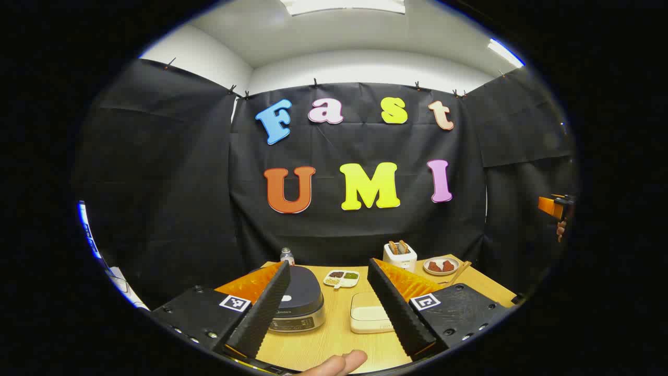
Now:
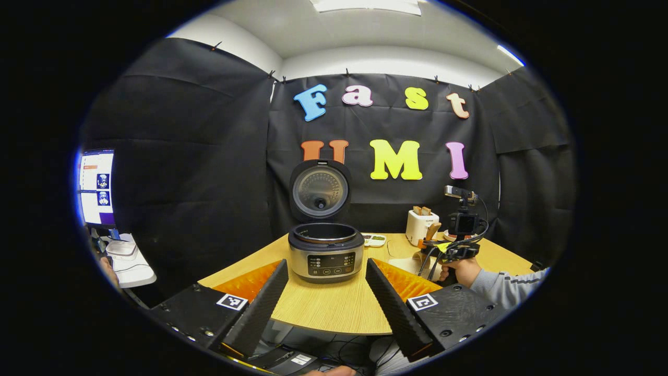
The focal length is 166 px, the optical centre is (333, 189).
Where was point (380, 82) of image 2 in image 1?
[353, 93]
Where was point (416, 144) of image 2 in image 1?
[393, 166]
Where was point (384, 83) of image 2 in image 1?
[357, 94]
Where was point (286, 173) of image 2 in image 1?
[251, 206]
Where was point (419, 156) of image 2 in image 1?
[397, 180]
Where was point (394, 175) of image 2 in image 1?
[368, 204]
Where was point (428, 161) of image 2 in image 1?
[406, 184]
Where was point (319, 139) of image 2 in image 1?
[282, 166]
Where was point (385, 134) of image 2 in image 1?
[357, 156]
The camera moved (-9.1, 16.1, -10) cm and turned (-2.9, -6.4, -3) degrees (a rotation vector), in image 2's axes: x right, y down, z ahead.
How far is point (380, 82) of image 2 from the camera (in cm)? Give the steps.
Same point in image 1: (353, 93)
Lens distortion: too large to triangulate
Estimated depth ≈ 101.6 cm
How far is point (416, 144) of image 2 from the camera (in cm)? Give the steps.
Same point in image 1: (393, 166)
Lens distortion: too large to triangulate
Estimated depth ≈ 99.3 cm
